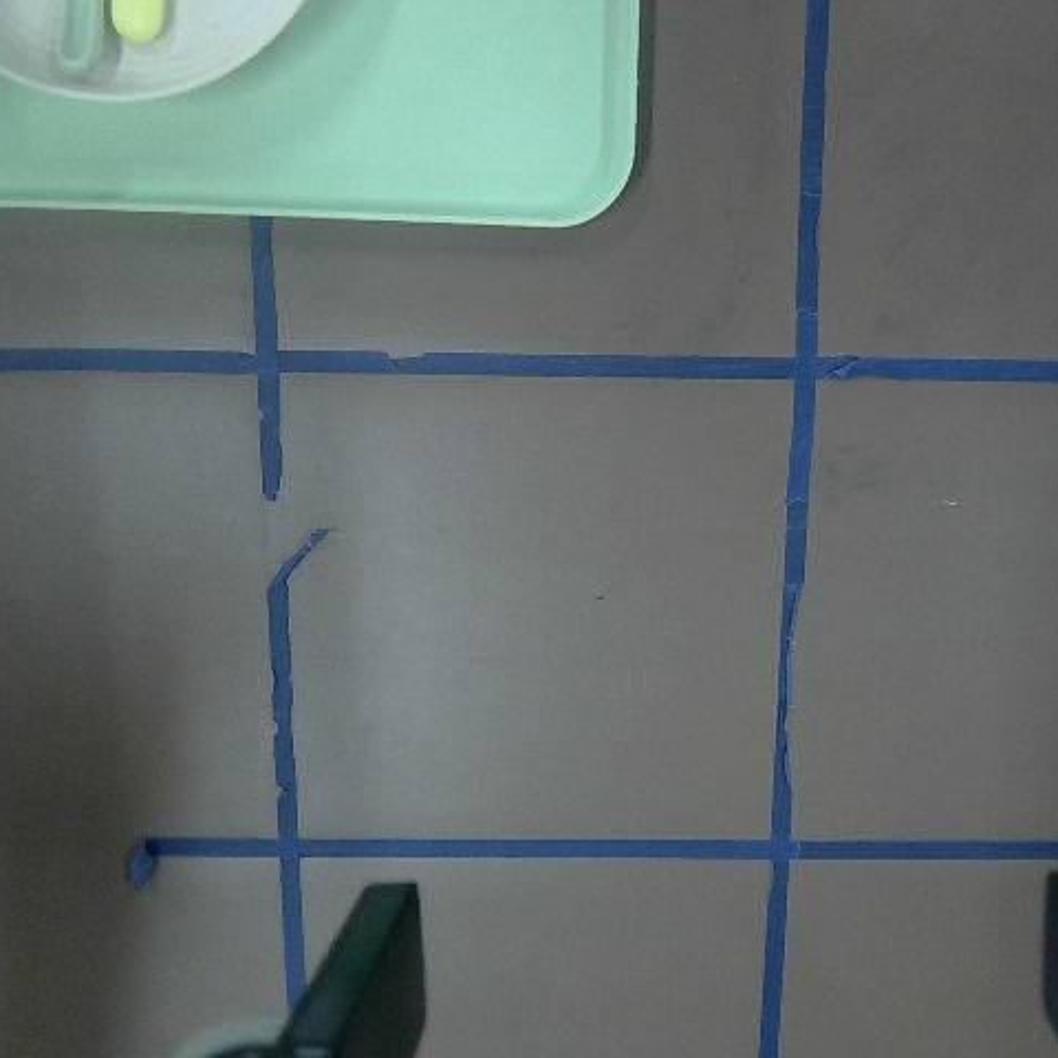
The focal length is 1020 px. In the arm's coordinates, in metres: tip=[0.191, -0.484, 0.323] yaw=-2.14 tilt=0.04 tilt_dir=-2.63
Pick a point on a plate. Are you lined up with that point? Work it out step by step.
Plate: pixel (212, 38)
Going straight down, the gripper lands at: (659, 571)
Gap right in the picture ≈ -0.183 m
Gap up in the picture ≈ 0.236 m
Picture right, in the arm's axes = (cos(yaw), sin(yaw)) = (cos(-2.14), sin(-2.14)) = (-0.539, -0.842)
Picture up, in the arm's axes = (-sin(yaw), cos(yaw)) = (0.842, -0.539)
Move = gap right × picture right + gap up × picture up = -0.183 × (-0.539, -0.842) + 0.236 × (0.842, -0.539) = (0.297, 0.027) m
New position = tip + move = (0.191, -0.484) + (0.297, 0.027) = (0.488, -0.457) m
Distance to move = √(0.297² + 0.027²) = 0.298 m
Lined up (within 0.02 m)? 0.298 ≥ 0.02, so no
